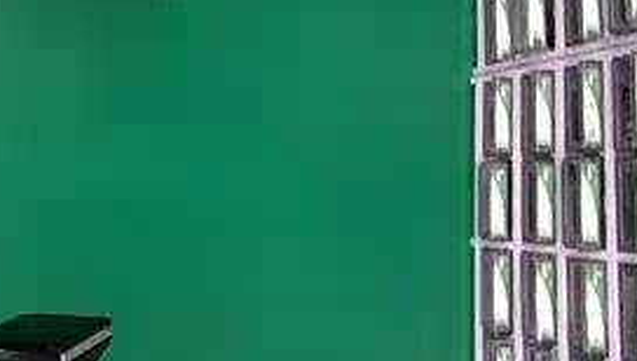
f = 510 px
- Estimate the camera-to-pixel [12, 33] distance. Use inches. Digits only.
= 12.4
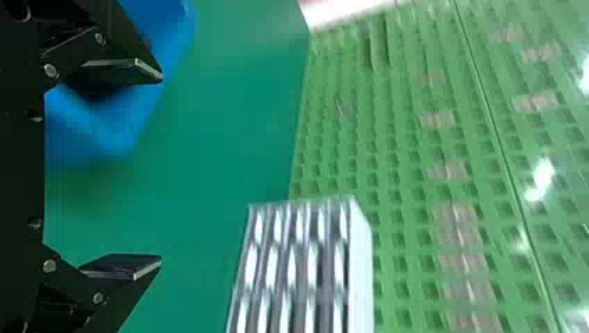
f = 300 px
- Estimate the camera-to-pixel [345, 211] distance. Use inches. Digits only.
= 20.7
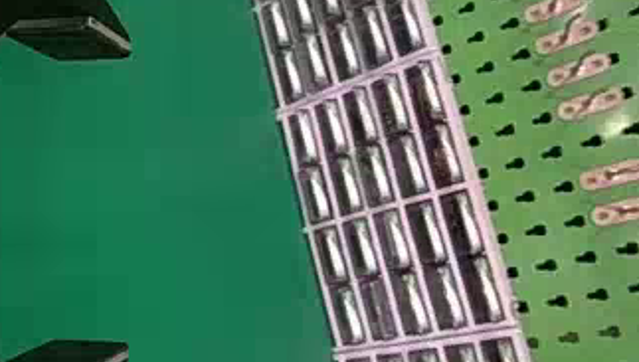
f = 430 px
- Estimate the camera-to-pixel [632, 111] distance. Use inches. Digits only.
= 21.8
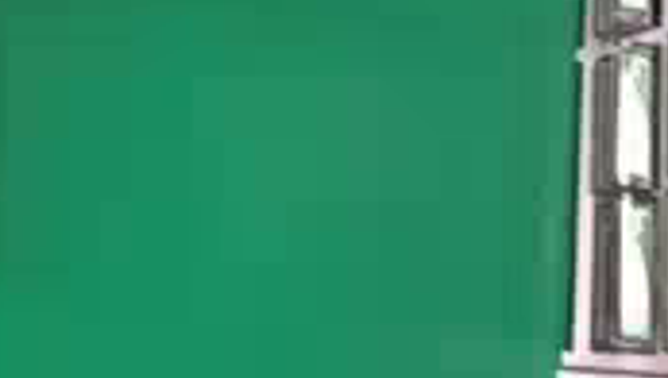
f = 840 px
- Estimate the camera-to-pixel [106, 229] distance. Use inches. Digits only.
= 12.0
